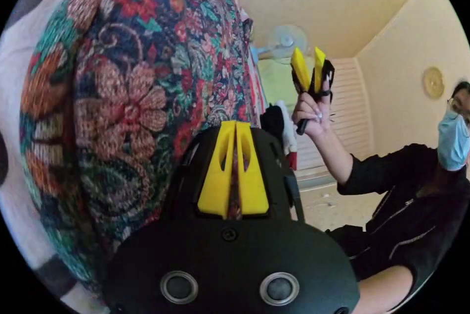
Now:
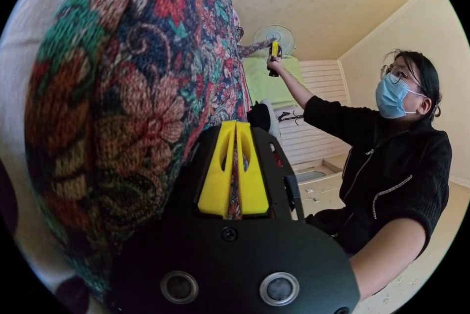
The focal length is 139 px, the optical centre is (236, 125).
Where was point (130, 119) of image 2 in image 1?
[106, 103]
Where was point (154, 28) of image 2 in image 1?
[123, 26]
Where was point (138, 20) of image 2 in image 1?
[107, 21]
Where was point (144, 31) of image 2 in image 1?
[113, 30]
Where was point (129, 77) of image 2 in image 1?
[102, 67]
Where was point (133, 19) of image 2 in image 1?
[102, 21]
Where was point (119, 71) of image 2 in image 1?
[93, 61]
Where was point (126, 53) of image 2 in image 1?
[98, 47]
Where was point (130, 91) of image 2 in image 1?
[104, 79]
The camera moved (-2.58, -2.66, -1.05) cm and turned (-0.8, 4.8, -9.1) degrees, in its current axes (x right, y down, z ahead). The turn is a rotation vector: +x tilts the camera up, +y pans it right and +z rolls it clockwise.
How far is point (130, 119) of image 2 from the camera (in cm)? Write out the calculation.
Match in image 1: (106, 103)
Lens distortion: too large to triangulate
Depth ≈ 7.7 cm
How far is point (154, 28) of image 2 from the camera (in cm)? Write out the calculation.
Match in image 1: (123, 26)
Lens distortion: too large to triangulate
Depth ≈ 7.8 cm
